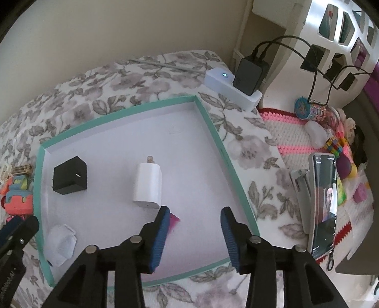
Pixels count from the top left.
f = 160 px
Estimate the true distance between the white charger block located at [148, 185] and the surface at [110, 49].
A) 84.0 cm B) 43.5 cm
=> B
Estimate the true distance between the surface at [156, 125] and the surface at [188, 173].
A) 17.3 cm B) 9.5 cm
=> B
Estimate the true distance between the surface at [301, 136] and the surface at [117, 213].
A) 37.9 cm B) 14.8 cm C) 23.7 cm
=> A
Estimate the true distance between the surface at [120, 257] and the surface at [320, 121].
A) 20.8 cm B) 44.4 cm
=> B
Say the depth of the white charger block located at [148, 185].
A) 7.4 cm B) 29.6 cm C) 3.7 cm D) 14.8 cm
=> D
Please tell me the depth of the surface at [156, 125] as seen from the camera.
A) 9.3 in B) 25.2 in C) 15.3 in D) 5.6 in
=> A
